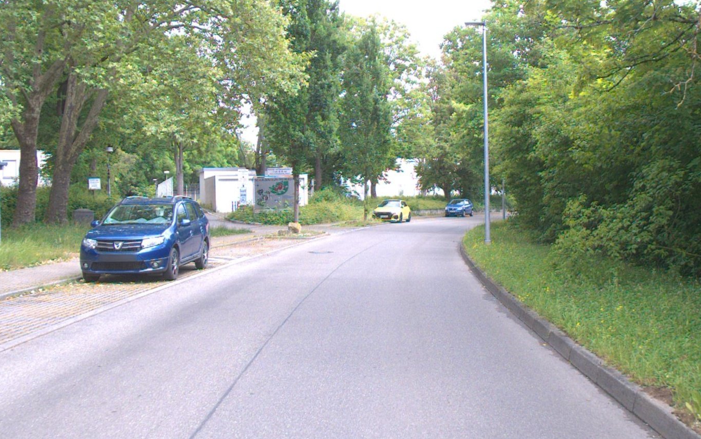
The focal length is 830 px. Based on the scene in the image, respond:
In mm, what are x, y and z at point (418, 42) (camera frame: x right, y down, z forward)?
(5761, -14341, 70490)

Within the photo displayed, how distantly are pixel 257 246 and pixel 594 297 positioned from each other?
682 inches

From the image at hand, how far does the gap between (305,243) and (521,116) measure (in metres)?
9.31

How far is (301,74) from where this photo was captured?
94.9 feet

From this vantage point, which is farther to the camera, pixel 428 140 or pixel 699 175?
pixel 428 140

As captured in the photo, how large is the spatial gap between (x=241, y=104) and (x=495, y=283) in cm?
1777

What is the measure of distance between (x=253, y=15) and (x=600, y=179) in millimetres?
12684

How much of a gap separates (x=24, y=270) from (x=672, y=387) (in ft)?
47.8

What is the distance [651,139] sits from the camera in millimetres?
14459

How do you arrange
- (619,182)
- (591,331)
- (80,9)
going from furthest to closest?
(80,9)
(619,182)
(591,331)

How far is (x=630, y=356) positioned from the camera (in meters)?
7.16

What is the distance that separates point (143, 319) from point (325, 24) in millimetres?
25128

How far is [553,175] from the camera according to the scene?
21577 mm

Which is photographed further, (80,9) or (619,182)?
(80,9)

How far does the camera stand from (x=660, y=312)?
362 inches

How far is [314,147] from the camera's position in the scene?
33.9 metres

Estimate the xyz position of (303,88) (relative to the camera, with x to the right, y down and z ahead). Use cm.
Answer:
(-188, -507, 3369)

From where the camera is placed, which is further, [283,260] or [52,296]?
[283,260]

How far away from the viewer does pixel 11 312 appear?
459 inches

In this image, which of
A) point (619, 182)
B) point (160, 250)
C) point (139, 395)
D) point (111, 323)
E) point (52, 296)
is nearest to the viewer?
point (139, 395)

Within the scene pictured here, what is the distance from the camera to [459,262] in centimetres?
2101

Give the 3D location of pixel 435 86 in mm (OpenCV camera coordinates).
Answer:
(7913, -11818, 77296)

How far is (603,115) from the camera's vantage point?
14.1 metres
